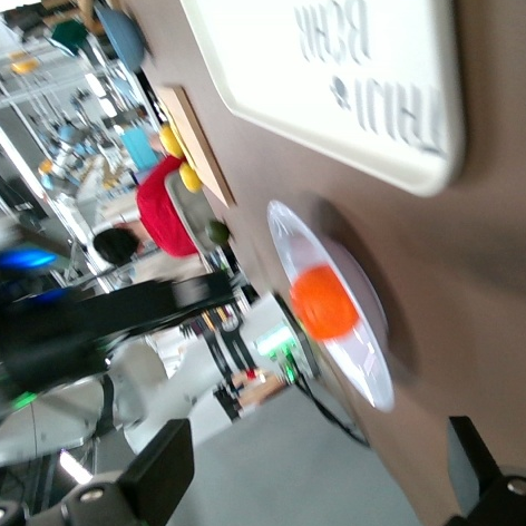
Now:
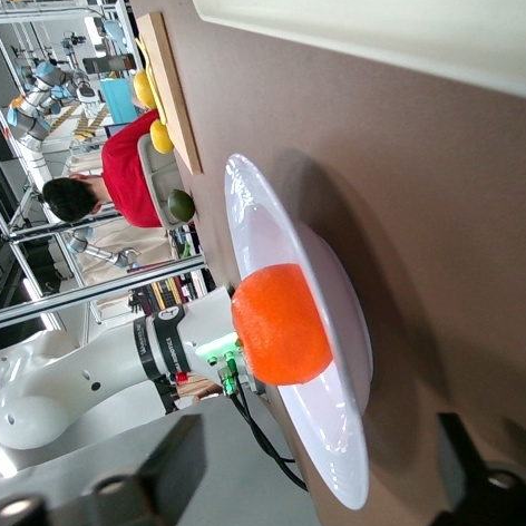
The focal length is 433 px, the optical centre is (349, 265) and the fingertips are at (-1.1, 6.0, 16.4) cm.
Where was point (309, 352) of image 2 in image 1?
[342, 313]
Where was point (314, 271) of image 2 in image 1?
[337, 265]
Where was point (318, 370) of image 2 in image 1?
[350, 323]
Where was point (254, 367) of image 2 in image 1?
[313, 331]
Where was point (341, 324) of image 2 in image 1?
[361, 297]
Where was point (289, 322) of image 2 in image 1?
[328, 297]
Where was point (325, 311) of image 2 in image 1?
[349, 289]
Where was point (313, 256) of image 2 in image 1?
[335, 256]
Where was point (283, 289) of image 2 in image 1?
[320, 278]
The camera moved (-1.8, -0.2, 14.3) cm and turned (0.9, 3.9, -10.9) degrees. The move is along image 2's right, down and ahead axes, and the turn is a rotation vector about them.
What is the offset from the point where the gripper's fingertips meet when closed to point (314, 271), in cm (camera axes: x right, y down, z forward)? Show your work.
Same point in image 1: (337, 265)
Lens distortion: small
Corrected for the turn = (337, 265) rotated by (-0.9, -3.9, 10.9) degrees = (307, 267)
Disparity in x = 307 - 314 = -7 px, too small to triangulate
Estimated depth ≈ 18.0 cm
Right of the camera = (x - centre x) · depth / focal length = (314 - 349) · 18.0 / 433 = -1.5 cm
Down from the camera = (y - centre y) · depth / focal length = (271 - 265) · 18.0 / 433 = 0.2 cm
Offset = (right, down, depth) - fingertips = (-1.5, 0.2, 18.0) - (-1.1, 6.0, 16.4) = (-0.4, -5.8, 1.6) cm
Between the fingers? no
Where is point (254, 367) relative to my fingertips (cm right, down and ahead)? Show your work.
Same point in image 1: (313, 331)
Lens distortion: small
Corrected for the turn = (313, 331) rotated by (-0.9, -3.9, 10.9) degrees = (270, 328)
Disparity in y = 328 - 367 = -39 px
Pixels from centre = 328 - 265 = 63 px
Depth = (focal length · move down - pixels from centre · move ahead) / disparity = (433 · (-0.2) - 63 · 14.3) / (-39) = (-86.6 - 900.9) / (-39) = -987.5 / (-39) = 25.3 cm
Right of the camera = (x - centre x) · depth / focal length = (254 - 349) · 25.3 / 433 = -5.6 cm
Down from the camera = (y - centre y) · depth / focal length = (367 - 265) · 25.3 / 433 = 6.0 cm
Offset = (right, down, depth) - fingertips = (-5.6, 6.0, 25.3) - (-1.1, 6.0, 16.4) = (-4.5, 0.0, 8.9) cm
Between the fingers? no
